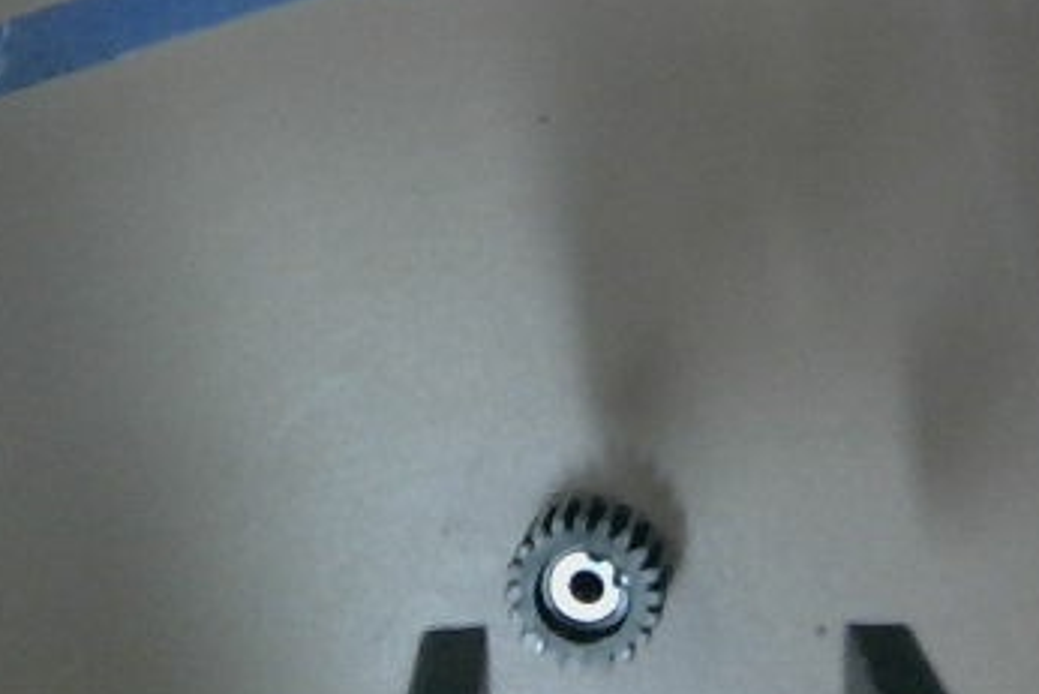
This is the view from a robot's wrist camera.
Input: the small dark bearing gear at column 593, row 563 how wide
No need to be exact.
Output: 2 centimetres
